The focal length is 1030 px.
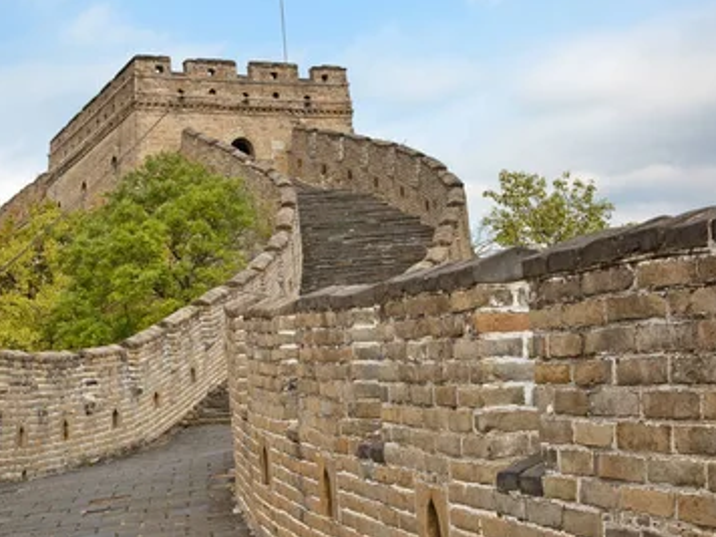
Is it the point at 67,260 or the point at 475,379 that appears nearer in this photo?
the point at 475,379

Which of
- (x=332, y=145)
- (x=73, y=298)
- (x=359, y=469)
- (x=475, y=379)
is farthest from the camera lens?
(x=332, y=145)

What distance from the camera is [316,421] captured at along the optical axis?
6934 mm

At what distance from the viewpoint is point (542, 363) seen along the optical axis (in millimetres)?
4001

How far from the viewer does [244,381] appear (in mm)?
9530

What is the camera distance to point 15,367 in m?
13.7

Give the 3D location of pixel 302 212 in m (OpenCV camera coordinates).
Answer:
(-1.40, -1.43, 26.07)

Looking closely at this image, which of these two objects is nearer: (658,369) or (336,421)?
(658,369)

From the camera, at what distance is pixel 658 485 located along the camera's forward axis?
335 centimetres

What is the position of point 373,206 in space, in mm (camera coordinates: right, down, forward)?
(376, -1581, 26141)

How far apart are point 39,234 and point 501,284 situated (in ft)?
74.0

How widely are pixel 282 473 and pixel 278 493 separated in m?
0.21

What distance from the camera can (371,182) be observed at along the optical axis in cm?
2739

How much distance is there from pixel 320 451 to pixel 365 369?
1.12 metres

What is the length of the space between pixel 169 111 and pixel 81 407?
2029 cm

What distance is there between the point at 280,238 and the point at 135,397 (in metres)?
5.27

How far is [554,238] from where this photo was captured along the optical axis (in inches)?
1066

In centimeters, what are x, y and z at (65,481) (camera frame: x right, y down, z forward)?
(-368, 268, 1294)

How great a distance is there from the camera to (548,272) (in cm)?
394

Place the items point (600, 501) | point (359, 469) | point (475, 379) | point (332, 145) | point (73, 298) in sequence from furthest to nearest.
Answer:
point (332, 145), point (73, 298), point (359, 469), point (475, 379), point (600, 501)

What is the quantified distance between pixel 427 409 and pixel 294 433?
245cm

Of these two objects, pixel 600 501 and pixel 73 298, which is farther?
pixel 73 298

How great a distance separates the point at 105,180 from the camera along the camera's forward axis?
36.0 metres
